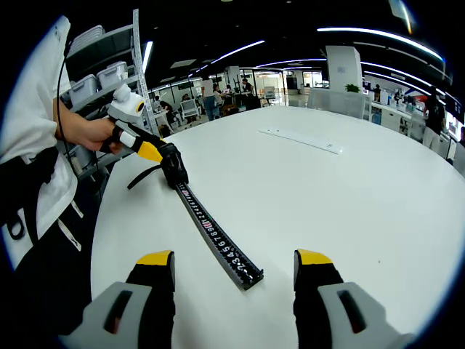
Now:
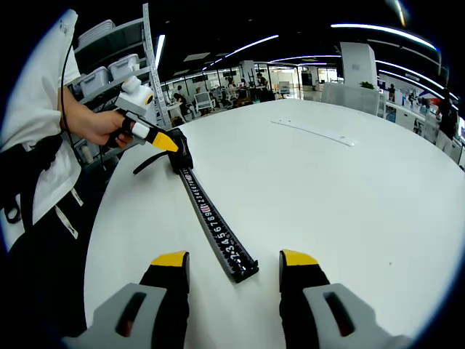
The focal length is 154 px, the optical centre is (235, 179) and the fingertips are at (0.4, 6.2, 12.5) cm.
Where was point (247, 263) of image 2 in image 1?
[253, 272]
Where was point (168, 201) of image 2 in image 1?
[167, 216]
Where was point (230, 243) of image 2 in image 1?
[235, 255]
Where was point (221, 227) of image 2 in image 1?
[225, 242]
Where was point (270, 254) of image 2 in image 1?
[272, 264]
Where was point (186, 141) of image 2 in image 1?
[180, 156]
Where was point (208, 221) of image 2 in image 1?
[212, 236]
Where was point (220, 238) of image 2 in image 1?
[225, 251]
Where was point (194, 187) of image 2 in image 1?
[192, 203]
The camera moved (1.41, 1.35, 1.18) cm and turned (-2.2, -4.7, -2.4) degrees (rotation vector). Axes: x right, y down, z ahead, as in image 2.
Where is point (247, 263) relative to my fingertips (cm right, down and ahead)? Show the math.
Match in image 1: (253, 272)
Lens distortion: large, but it has little effect on this depth
Corrected for the turn = (253, 272) rotated by (2.2, 4.7, 2.4) degrees = (262, 266)
Parallax in x = 262 − 247 = 15 px
Pixels from centre = 262 − 235 = 27 px
Depth = (focal length × move right − pixels from centre × move ahead) / parallax = (154 × 1.41 − 27 × 1.18) / 15 = (217.14 − 31.86) / 15 = 185.28 / 15 = 12.4 cm
Right of the camera ≈ 1.0 cm
Down from the camera ≈ 7.6 cm
From the fingertips = (right, down, depth) − fingertips = (1.0, 7.6, 12.4) − (0.4, 6.2, 12.5) = (0.6, 1.4, -0.1) cm
Between the fingers? maybe
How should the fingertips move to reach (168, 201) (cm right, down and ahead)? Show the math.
Match in image 1: (167, 216)
Lens distortion: too large to triangulate
Depth ≈ 23.0 cm
Right of the camera ≈ -10.8 cm
Down from the camera ≈ 3.7 cm
From the fingertips = (right, down, depth) − fingertips = (-10.8, 3.7, 23.0) − (0.4, 6.2, 12.5) = (-11.2, -2.5, 10.5) cm
Between the fingers? no
